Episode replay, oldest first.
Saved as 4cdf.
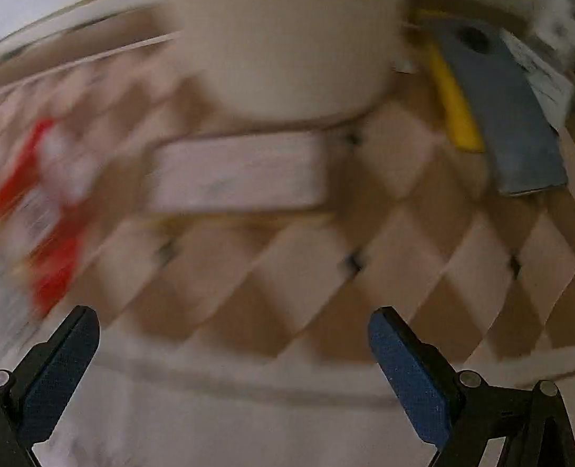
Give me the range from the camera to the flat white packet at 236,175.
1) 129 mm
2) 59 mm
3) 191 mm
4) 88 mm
3
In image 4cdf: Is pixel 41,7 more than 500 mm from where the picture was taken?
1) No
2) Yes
1
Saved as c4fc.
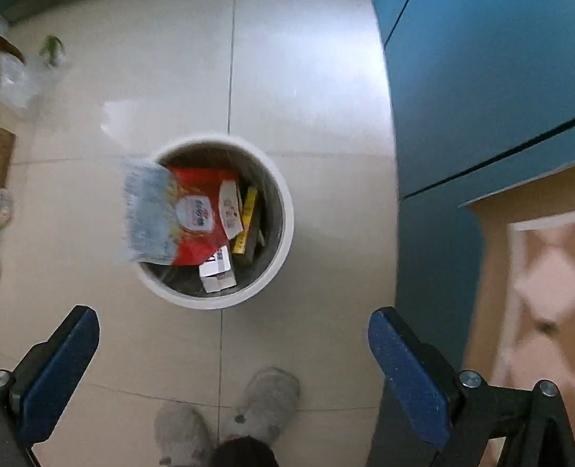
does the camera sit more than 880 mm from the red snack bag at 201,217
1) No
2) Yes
1
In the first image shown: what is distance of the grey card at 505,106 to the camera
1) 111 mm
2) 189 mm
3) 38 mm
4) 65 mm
2
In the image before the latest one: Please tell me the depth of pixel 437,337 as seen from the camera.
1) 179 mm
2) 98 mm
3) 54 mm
1
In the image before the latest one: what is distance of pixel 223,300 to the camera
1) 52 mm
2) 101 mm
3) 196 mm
3
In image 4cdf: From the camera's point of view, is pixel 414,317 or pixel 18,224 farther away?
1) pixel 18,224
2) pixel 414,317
1
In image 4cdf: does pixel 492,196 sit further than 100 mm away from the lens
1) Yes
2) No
1
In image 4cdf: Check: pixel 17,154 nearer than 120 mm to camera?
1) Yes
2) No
2
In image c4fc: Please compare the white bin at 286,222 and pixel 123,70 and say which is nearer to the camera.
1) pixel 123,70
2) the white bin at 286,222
2
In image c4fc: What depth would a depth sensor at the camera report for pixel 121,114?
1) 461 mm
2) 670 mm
2
